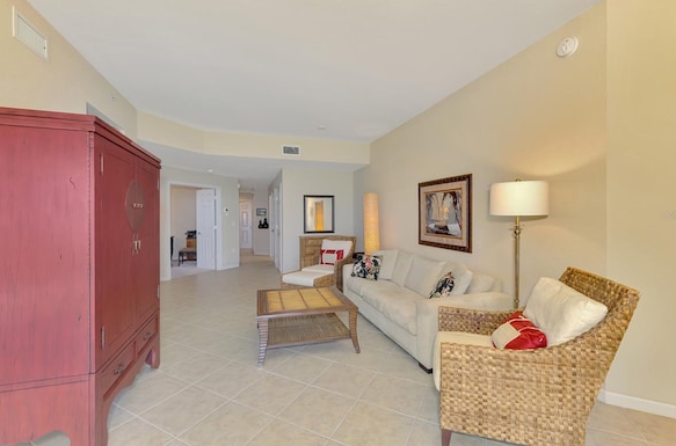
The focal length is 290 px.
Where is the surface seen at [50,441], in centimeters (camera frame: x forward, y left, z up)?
(168, 170, -129)

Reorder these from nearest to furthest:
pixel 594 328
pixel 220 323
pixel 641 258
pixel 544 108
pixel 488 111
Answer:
pixel 594 328 < pixel 641 258 < pixel 544 108 < pixel 488 111 < pixel 220 323

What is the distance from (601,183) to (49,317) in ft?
11.0

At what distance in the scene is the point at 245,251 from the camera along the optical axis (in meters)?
10.7

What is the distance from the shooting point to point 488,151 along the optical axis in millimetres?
2859

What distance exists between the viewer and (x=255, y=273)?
666 cm

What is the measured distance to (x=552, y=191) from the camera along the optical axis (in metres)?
2.31

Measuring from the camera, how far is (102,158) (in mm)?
1494

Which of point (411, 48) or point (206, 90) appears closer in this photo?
point (411, 48)

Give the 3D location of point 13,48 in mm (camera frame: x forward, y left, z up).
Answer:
(1679, 1999, 1080)

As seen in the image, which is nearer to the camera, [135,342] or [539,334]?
[539,334]

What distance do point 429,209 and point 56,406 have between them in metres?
3.69

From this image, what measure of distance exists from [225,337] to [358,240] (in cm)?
355

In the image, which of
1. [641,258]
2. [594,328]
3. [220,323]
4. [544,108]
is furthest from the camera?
[220,323]

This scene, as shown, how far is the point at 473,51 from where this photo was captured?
8.02 ft

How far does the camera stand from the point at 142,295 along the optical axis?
2.13 metres

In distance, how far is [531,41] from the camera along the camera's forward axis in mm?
2327

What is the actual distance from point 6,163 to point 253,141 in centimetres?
379

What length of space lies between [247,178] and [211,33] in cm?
569

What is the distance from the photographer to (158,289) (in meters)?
2.58

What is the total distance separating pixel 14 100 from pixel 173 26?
3.60 ft

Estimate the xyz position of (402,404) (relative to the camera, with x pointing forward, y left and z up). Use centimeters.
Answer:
(205, -45, -127)

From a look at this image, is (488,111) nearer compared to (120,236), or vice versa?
(120,236)
